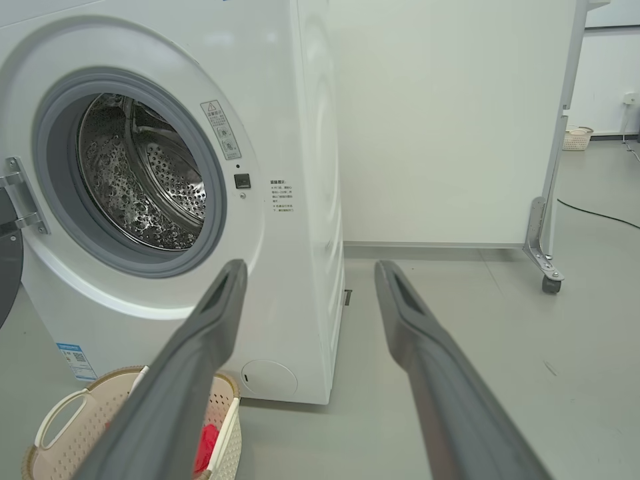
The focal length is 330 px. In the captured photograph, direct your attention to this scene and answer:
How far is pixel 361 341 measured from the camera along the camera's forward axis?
0.806m

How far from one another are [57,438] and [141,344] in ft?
0.607

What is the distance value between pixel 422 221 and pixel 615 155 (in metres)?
2.041

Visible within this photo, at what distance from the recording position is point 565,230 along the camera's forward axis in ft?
4.228

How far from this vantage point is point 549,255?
1.067m

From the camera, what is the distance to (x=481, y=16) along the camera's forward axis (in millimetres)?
796

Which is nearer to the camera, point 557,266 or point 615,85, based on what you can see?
point 557,266

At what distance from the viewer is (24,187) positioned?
1.588 feet

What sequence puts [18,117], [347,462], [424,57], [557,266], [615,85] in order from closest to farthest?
1. [18,117]
2. [347,462]
3. [424,57]
4. [557,266]
5. [615,85]

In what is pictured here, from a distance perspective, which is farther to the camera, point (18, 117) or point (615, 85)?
point (615, 85)

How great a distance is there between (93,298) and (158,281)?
0.442 ft

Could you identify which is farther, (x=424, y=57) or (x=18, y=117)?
(x=424, y=57)

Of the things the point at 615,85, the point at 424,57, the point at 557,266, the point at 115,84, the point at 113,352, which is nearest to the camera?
the point at 115,84

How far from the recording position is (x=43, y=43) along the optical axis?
1.284 ft

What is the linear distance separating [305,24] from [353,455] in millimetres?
653

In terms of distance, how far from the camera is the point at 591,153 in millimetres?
2287

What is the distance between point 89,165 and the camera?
577 mm

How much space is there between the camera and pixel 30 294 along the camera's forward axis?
1.888ft

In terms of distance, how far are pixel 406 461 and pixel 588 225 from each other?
1266mm

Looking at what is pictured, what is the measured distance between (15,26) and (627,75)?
3.601 metres

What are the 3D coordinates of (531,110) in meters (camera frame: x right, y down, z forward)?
(0.555, -0.341, 0.879)

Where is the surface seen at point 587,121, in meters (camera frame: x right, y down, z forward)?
(2.176, -0.969, 2.717)

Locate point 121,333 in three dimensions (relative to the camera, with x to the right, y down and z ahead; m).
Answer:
(-0.375, 0.176, 0.588)
